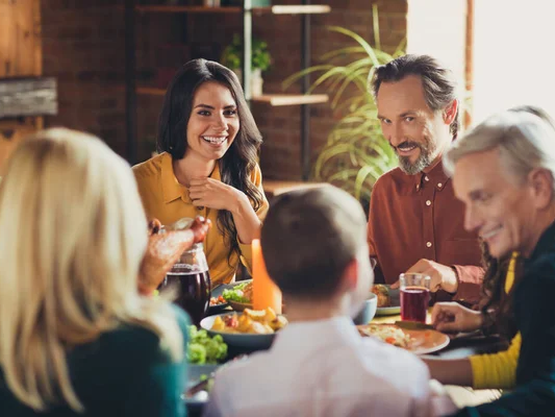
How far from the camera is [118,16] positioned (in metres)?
5.51

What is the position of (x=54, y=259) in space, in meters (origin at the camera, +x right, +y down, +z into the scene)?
(-0.31, 0.07, 1.30)

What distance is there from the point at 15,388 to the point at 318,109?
3.78 m

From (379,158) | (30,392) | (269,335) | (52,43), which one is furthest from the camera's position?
(52,43)

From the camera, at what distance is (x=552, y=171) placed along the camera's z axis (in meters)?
1.70

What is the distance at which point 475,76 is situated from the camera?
4.57 meters

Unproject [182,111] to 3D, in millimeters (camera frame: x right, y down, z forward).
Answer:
(-303, -311, 2961)

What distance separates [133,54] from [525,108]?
2987 mm

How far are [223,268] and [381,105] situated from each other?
2.37 feet

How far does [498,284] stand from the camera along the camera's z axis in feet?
6.76

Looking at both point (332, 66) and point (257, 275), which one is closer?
point (257, 275)

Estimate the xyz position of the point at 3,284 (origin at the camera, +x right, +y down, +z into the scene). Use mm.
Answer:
(-389, 107, 1313)

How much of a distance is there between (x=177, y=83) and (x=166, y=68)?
2.38 metres

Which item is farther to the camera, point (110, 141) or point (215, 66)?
point (110, 141)

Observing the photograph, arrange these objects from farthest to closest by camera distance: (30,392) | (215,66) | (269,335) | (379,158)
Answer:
(379,158), (215,66), (269,335), (30,392)

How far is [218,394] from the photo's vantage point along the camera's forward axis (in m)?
1.45

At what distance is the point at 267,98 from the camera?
15.3 ft

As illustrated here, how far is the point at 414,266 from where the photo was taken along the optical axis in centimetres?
241

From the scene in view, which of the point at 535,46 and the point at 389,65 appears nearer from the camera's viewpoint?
the point at 389,65

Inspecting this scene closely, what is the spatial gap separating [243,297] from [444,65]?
3.67 ft

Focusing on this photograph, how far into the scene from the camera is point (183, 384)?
4.76 ft

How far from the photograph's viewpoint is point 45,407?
4.30ft

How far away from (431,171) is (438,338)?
3.19 feet
